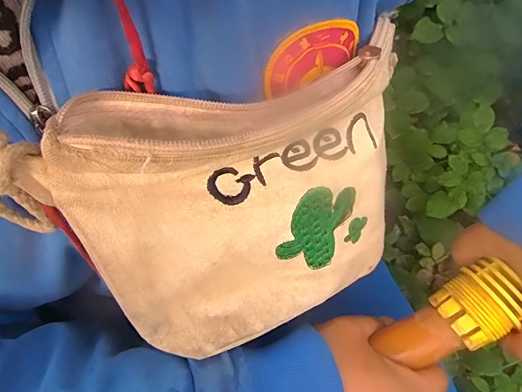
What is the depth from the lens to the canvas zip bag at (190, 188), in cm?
17.6
